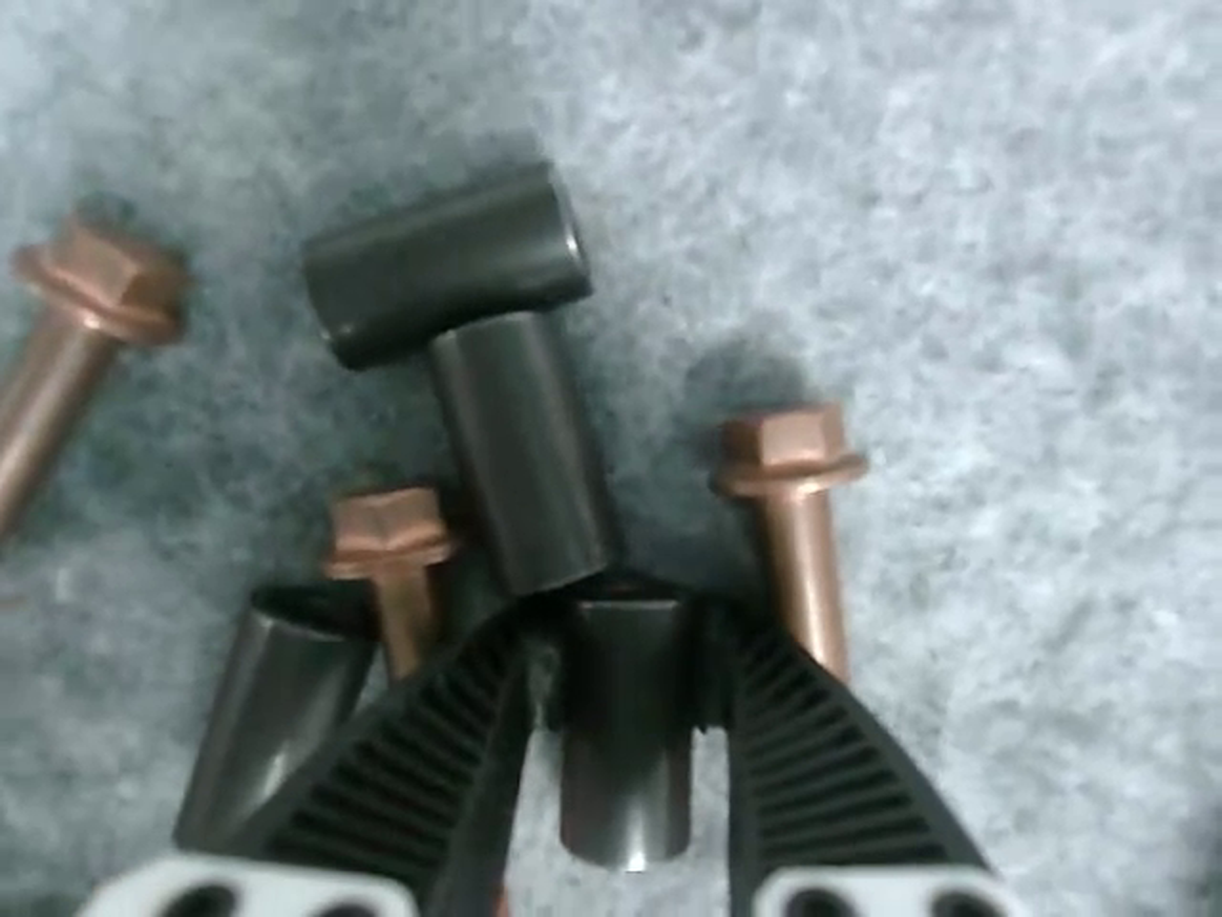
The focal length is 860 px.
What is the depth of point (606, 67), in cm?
11.7
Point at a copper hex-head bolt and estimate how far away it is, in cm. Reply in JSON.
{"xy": [787, 457], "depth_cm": 10.6}
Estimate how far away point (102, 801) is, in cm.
12.4
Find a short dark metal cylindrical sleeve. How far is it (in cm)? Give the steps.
Position in the image: (485, 249)
Edge pixels: (316, 309), (576, 225)
Size in pixels = √((576 − 316)² + (309 − 225)²) = 273 px
Real size ≈ 3.3 cm
Distance from the camera = focal length × real size ÷ size in pixels = 860 × 3.3 ÷ 273 = 10.4 cm
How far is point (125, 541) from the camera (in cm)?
12.2
